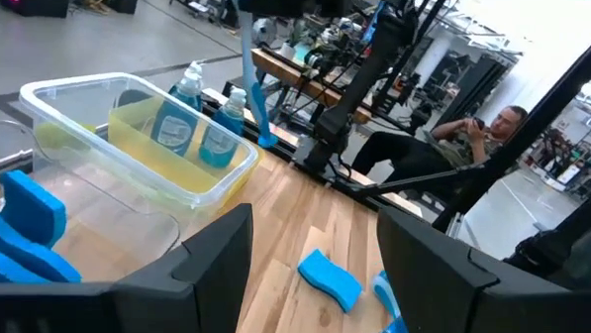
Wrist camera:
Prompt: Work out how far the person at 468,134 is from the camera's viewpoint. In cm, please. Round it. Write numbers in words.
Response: two hundred thirty centimetres

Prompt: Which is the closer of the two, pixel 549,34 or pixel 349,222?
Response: pixel 349,222

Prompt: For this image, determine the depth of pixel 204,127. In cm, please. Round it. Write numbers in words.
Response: fifty-one centimetres

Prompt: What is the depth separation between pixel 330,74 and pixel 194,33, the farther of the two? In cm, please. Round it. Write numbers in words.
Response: two hundred ninety-one centimetres

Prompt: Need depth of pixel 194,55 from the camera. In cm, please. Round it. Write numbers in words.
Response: four hundred centimetres

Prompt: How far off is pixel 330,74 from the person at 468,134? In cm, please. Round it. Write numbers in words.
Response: one hundred thirteen centimetres

